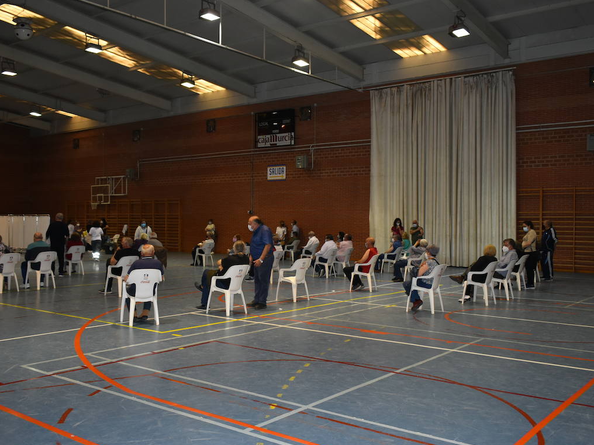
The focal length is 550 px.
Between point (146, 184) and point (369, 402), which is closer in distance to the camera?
point (369, 402)

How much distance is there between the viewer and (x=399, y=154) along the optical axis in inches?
704

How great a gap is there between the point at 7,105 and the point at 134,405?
26.5 m

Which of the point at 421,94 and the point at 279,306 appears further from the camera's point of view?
the point at 421,94

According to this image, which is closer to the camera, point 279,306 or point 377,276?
point 279,306

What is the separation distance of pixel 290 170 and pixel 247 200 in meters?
2.30

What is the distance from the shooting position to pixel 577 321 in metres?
8.11

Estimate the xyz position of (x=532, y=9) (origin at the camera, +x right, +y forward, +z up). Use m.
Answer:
(5.86, 14.05, 5.33)

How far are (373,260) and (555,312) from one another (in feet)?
12.1

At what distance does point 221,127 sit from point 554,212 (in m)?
12.7

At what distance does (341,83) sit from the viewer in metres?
19.0

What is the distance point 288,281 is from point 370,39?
9672 millimetres

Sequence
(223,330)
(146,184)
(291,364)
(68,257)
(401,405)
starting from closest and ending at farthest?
(401,405) < (291,364) < (223,330) < (68,257) < (146,184)

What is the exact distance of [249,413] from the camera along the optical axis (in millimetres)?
4069

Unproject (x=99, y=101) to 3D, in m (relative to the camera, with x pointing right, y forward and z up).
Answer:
(-8.97, 24.74, 5.49)

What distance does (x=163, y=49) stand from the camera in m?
17.4

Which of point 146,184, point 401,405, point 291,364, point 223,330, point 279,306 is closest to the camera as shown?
point 401,405

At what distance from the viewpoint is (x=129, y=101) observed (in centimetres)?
2459

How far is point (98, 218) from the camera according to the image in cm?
2668

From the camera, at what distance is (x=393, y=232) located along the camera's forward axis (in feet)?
49.6

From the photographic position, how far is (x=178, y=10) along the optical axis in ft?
48.9

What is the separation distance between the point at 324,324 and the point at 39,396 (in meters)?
4.18

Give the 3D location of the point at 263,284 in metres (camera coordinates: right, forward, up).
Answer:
(-0.55, 9.03, -1.02)
